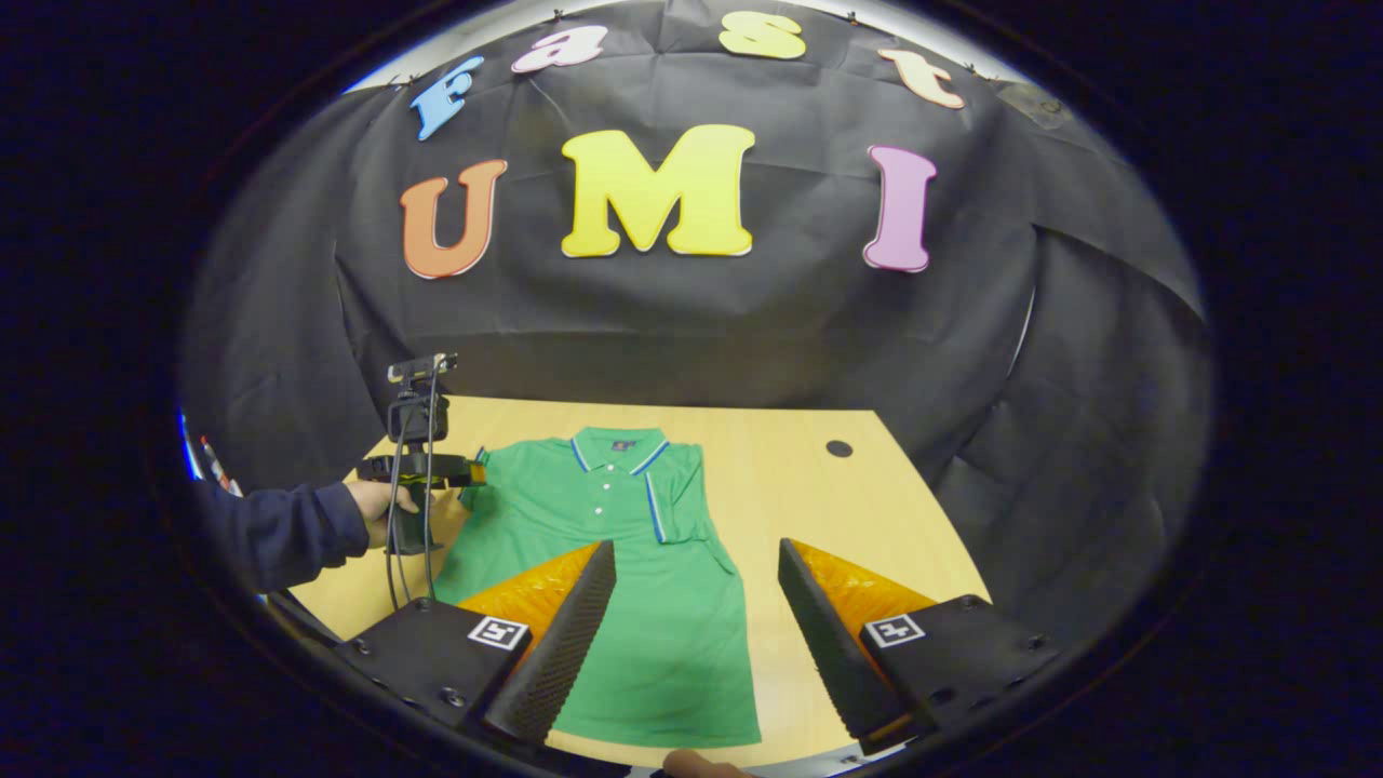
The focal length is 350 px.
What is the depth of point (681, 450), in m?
0.62
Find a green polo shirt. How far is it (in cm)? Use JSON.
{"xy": [607, 484], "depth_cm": 51.9}
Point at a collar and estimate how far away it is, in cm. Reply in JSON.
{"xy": [641, 444], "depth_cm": 62.0}
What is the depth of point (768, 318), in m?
0.63
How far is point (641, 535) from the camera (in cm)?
42.5
